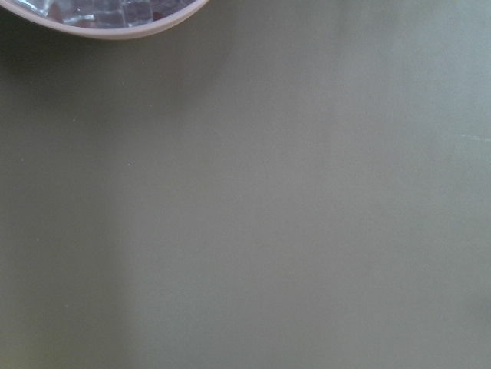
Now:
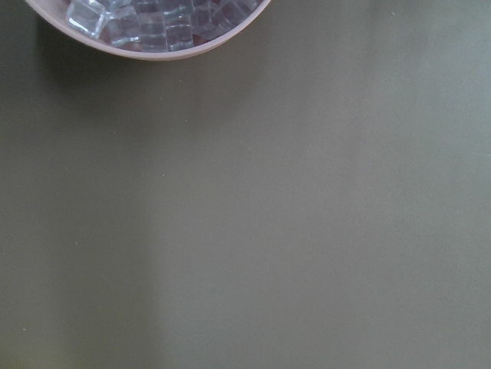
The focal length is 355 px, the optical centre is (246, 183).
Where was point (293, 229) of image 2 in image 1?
[268, 216]
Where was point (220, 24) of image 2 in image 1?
[182, 0]
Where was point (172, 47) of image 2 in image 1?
[130, 25]
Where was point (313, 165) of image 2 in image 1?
[286, 150]
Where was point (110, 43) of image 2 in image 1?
[62, 21]
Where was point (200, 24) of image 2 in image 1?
[160, 1]
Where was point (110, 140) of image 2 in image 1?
[69, 128]
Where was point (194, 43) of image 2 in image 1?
[154, 20]
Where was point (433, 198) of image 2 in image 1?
[408, 180]
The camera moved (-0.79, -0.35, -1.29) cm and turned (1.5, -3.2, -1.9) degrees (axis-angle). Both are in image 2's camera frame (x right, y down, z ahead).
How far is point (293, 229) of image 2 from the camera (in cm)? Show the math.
Same point in image 1: (268, 216)
Lens distortion: small
Corrected for the turn = (268, 216) rotated by (-1.5, 3.2, 1.9) degrees = (287, 227)
Disparity in x = 287 − 293 = -6 px, too small to triangulate
Estimated depth ≈ 34.6 cm
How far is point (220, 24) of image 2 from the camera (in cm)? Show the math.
Same point in image 1: (182, 0)
Lens distortion: small
Corrected for the turn = (182, 0) rotated by (-1.5, 3.2, 1.9) degrees = (209, 11)
Disparity in y = 11 − 24 = -13 px
Pixels from centre = 11 − 183 = -172 px
Depth = (focal length × move down − pixels from centre × move ahead) ÷ disparity = (355 × (-0.35) − (-172) × (-1.29)) ÷ (-13) = (-124.25 − 221.88) ÷ (-13) = -346.13 ÷ (-13) = 26.6 cm
